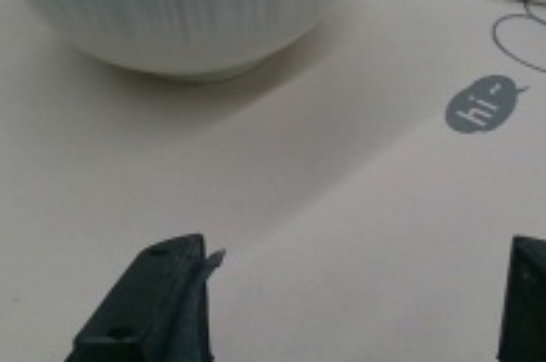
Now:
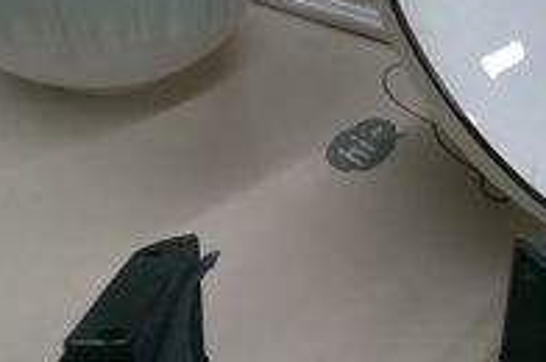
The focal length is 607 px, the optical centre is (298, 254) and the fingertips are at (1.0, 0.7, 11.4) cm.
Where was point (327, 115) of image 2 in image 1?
[440, 77]
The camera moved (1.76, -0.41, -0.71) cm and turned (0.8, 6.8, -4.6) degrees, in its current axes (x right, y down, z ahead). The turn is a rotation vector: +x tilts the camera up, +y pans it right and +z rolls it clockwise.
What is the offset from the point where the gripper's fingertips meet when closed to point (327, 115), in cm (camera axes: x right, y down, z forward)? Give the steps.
Match in image 1: (440, 77)
Lens distortion: small
Corrected for the turn = (440, 77) rotated by (-0.8, -6.8, 4.6) degrees = (378, 99)
Shift in x = 378 − 327 = 51 px
Pixels from centre = 378 − 298 = 80 px
Depth = (focal length × move right − pixels from centre × move ahead) ÷ shift = (607 × 1.76 − 80 × (-0.71)) ÷ 51 = (1068.32 − (-56.8)) ÷ 51 = 1125.12 ÷ 51 = 22.1 cm
Right of the camera = (x − centre x) × depth ÷ focal length = (327 − 298) × 22.1 ÷ 607 = 1.1 cm
Down from the camera = (y − centre y) × depth ÷ focal length = (115 − 254) × 22.1 ÷ 607 = -5.1 cm
From the fingertips = (right, down, depth) − fingertips = (1.1, -5.1, 22.1) − (1.0, 0.7, 11.4) = (0.1, -5.8, 10.7) cm
Between the fingers? no
